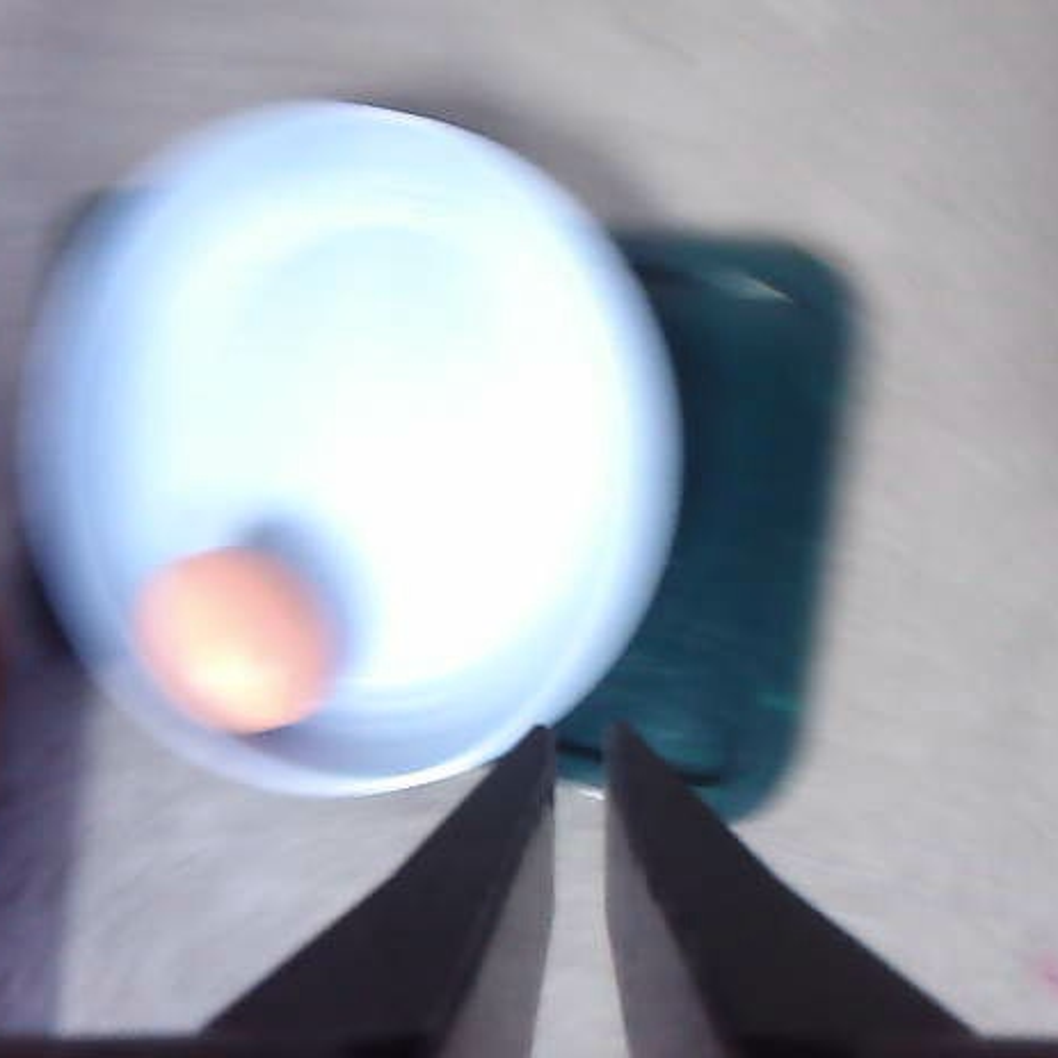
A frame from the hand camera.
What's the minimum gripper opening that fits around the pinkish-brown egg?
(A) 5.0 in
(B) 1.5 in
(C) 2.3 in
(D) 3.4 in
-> C
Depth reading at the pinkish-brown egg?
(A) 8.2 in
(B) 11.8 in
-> B
